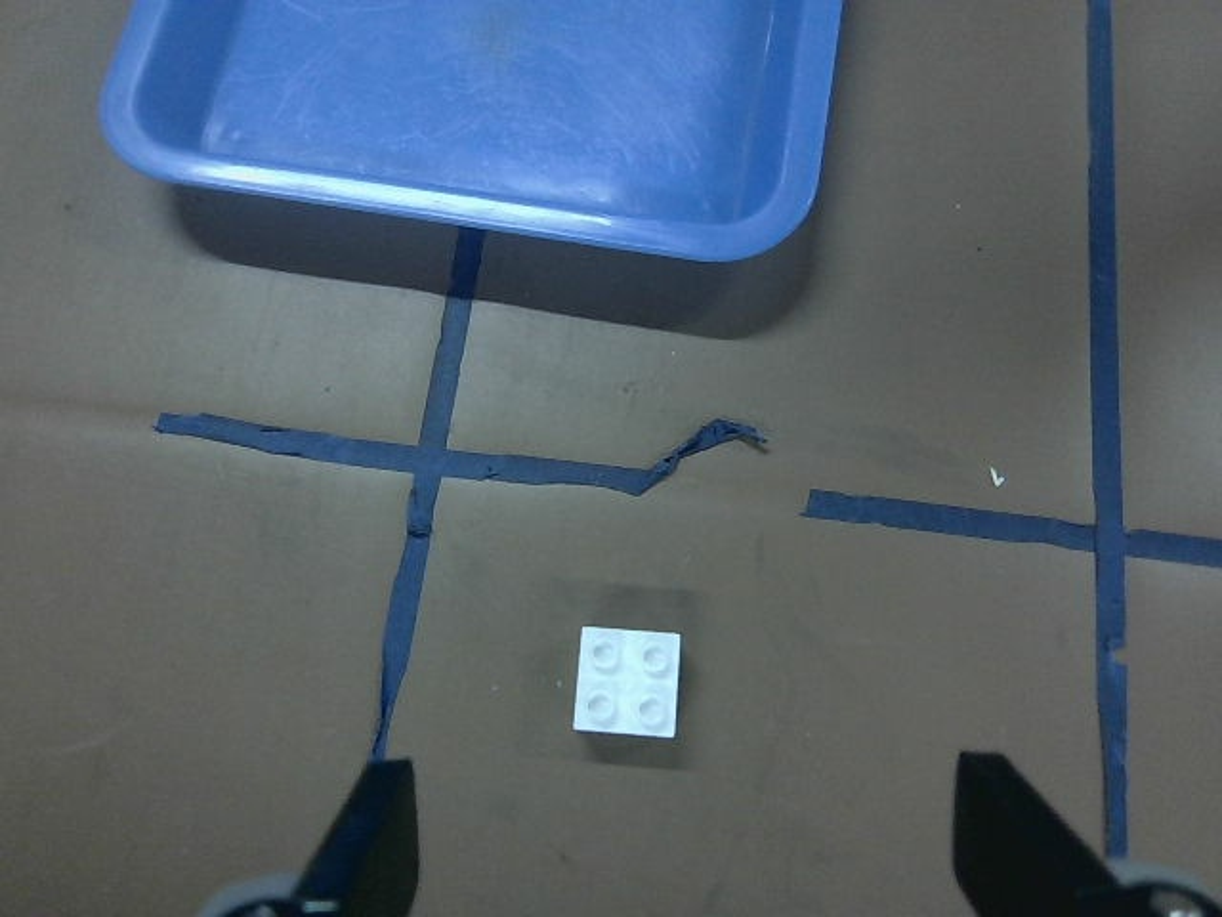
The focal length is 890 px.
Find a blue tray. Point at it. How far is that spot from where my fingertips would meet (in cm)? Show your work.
Where the fingertips would meet: pixel (680, 778), depth ≈ 16.0 cm
Blue tray: pixel (642, 125), depth ≈ 35.1 cm
Forward = object depth - fingertip depth = 35.1 - 16.0 = 19.1 cm
Right of the fingertips ≈ -0.1 cm
Down from the fingertips ≈ -19.0 cm
Distance = √(forward² + right² + down²) = √(19.1² + (-0.1)² + (-19.0)²) = 26.9 cm
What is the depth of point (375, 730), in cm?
29.6
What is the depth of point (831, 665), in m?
0.300
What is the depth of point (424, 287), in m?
0.336
